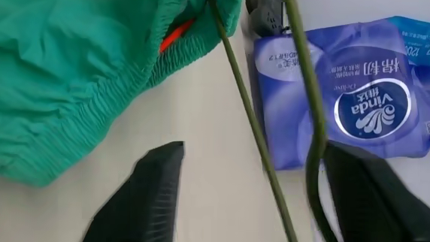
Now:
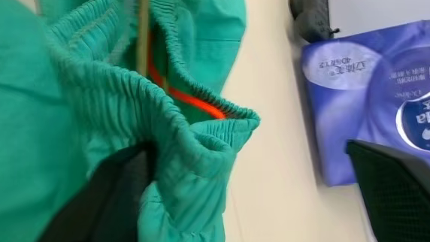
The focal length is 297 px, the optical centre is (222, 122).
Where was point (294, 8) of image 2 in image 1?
[249, 4]
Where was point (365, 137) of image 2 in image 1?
[308, 125]
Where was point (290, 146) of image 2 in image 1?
[239, 131]
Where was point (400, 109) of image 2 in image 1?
[337, 100]
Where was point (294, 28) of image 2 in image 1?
[248, 23]
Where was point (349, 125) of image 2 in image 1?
[293, 114]
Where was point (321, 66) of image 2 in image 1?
[270, 59]
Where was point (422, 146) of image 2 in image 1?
[355, 135]
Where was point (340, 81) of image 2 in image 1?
[286, 73]
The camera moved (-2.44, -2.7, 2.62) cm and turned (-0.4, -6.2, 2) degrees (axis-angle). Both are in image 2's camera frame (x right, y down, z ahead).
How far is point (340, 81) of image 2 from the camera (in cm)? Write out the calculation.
Match in image 1: (286, 73)
Lens distortion: small
Corrected for the turn = (286, 73) rotated by (0.4, 6.2, -2) degrees = (319, 67)
Disparity in x = 319 - 340 = -21 px
Pixels from centre = 319 - 222 = 97 px
Depth = (focal length * move right - pixels from centre * move ahead) / disparity = (297 * (-2.44) - 97 * 2.62) / (-21) = (-724.68 - 254.14) / (-21) = -978.82 / (-21) = 46.6 cm
